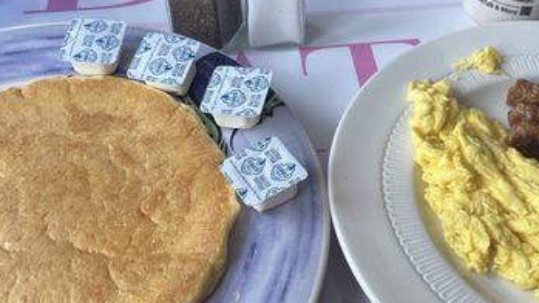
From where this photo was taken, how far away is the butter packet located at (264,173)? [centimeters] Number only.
49.5
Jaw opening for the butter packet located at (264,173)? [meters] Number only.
0.036
